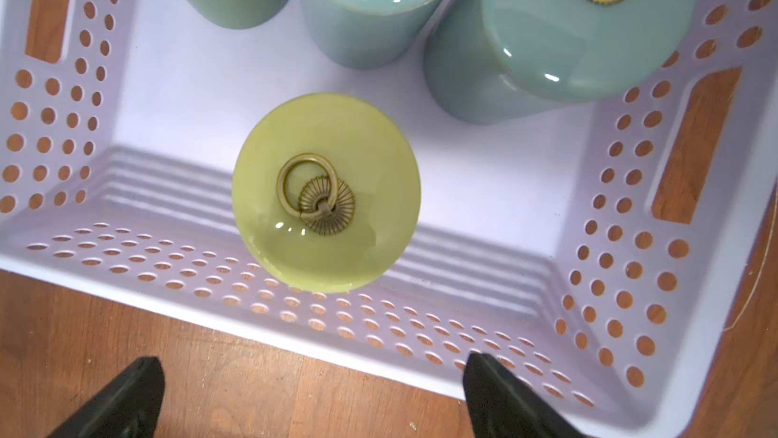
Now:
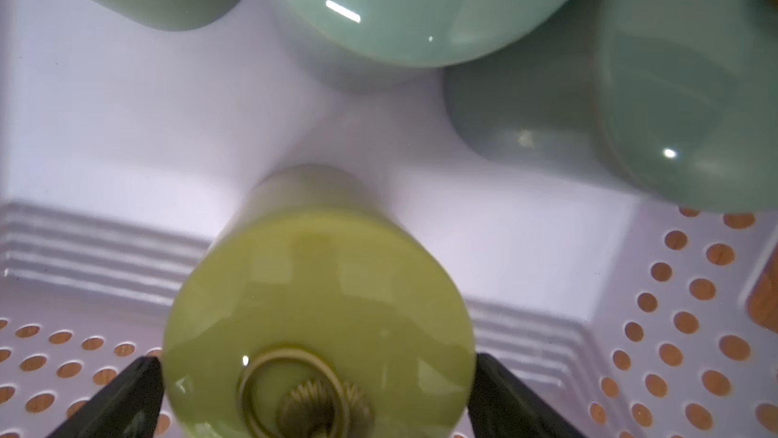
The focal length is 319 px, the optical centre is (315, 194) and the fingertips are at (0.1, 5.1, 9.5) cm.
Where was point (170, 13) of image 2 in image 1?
[236, 14]
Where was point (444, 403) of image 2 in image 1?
[398, 205]
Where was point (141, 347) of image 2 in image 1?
[198, 250]
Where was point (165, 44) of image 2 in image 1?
[229, 40]
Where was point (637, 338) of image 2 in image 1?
[585, 256]
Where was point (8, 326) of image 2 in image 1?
[108, 227]
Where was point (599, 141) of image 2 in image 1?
[509, 75]
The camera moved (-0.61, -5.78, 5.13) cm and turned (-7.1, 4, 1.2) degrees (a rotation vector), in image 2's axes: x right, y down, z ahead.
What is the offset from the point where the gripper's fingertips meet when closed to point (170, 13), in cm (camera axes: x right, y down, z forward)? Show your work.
Same point in image 1: (236, 14)
Lens distortion: small, but non-square pixels can throw off triangulation
Estimated depth ≈ 11.7 cm
Right of the camera ≈ -5.3 cm
Down from the camera ≈ -6.2 cm
From the fingertips = (right, down, depth) − fingertips = (-5.3, -6.2, 11.7) − (0.1, 5.1, 9.5) = (-5.4, -11.3, 2.2) cm
Would the fingertips close on that exact spot? no
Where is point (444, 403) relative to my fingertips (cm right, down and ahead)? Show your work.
Same point in image 1: (398, 205)
Lens distortion: small
Without the rotation = (398, 205) rotated by (7.1, -4, -1.2) degrees = (375, 164)
Disparity in y = 164 − 403 = -239 px
Pixels from centre = 164 − 194 = -30 px
Depth = (focal length × move down − pixels from centre × move ahead) / disparity = (319 × (-5.78) − (-30) × 5.13) / (-239) = (-1843.82 − (-153.9)) / (-239) = -1689.92 / (-239) = 7.1 cm
Right of the camera ≈ 2.9 cm
Down from the camera ≈ 4.3 cm
From the fingertips = (right, down, depth) − fingertips = (2.9, 4.3, 7.1) − (0.1, 5.1, 9.5) = (2.8, -0.8, -2.4) cm
Would the fingertips close on that exact spot? maybe
